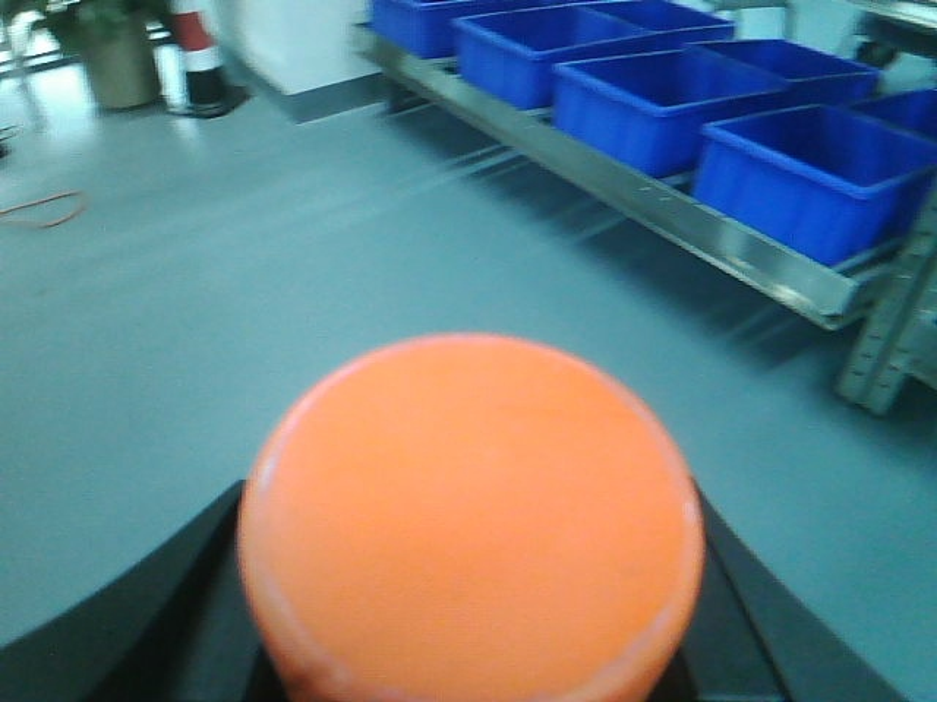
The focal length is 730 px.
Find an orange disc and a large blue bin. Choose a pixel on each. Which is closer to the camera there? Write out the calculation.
Orange disc: at (470, 512), depth ≈ 8.9 cm
Large blue bin: at (824, 179), depth ≈ 125.8 cm
Depths: 8.9 < 125.8
Closer to the camera: orange disc
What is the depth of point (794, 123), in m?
1.63
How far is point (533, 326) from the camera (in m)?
1.75
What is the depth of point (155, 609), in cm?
8.8
